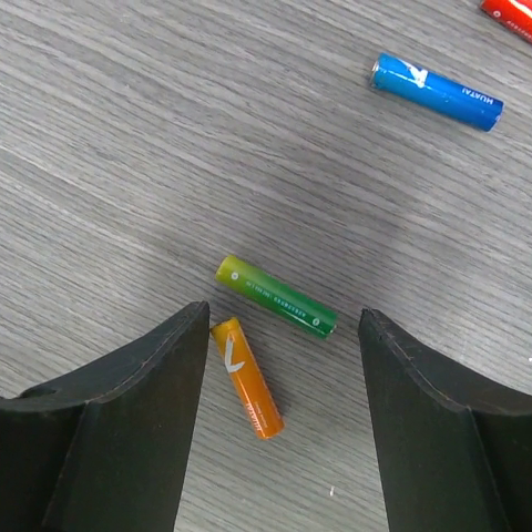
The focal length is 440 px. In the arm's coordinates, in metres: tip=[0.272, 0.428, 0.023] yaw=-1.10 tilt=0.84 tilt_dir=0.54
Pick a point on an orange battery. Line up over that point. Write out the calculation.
Orange battery: at (241, 365)
Where the gripper would land: (282, 318)
Error right in the picture ≈ -0.014 m
Error up in the picture ≈ -0.016 m
Picture right, in the arm's axes = (cos(yaw), sin(yaw)) = (cos(-1.10), sin(-1.10)) = (0.454, -0.891)
Picture up, in the arm's axes = (-sin(yaw), cos(yaw)) = (0.891, 0.454)
Move = error right × picture right + error up × picture up = -0.014 × (0.454, -0.891) + (-0.016) × (0.891, 0.454) = (-0.021, 0.005) m
Goal = tip + move = (0.272, 0.428) + (-0.021, 0.005) = (0.251, 0.433) m
Length of the move = √((-0.021)² + 0.005²) = 0.022 m
Lined up before moving (within 0.02 m)? 0.022 ≥ 0.02, so no
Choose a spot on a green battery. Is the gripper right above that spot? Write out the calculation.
Green battery: at (236, 274)
Where the gripper would land: (282, 318)
Error right in the picture ≈ -0.016 m
Error up in the picture ≈ 0.015 m
Picture right, in the arm's axes = (cos(yaw), sin(yaw)) = (cos(-1.10), sin(-1.10)) = (0.454, -0.891)
Picture up, in the arm's axes = (-sin(yaw), cos(yaw)) = (0.891, 0.454)
Move = error right × picture right + error up × picture up = -0.016 × (0.454, -0.891) + 0.015 × (0.891, 0.454) = (0.006, 0.021) m
Goal = tip + move = (0.272, 0.428) + (0.006, 0.021) = (0.278, 0.449) m
Length of the move = √(0.006² + 0.021²) = 0.022 m
Lined up (within 0.02 m)? 0.022 ≥ 0.02, so no
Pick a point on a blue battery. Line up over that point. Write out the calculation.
Blue battery: at (394, 74)
Where the gripper would land: (282, 318)
Error right in the picture ≈ 0.035 m
Error up in the picture ≈ 0.078 m
Picture right, in the arm's axes = (cos(yaw), sin(yaw)) = (cos(-1.10), sin(-1.10)) = (0.454, -0.891)
Picture up, in the arm's axes = (-sin(yaw), cos(yaw)) = (0.891, 0.454)
Move = error right × picture right + error up × picture up = 0.035 × (0.454, -0.891) + 0.078 × (0.891, 0.454) = (0.085, 0.004) m
Goal = tip + move = (0.272, 0.428) + (0.085, 0.004) = (0.357, 0.432) m
Length of the move = √(0.085² + 0.004²) = 0.085 m
Lined up before moving (within 0.02 m)? 0.085 ≥ 0.02, so no
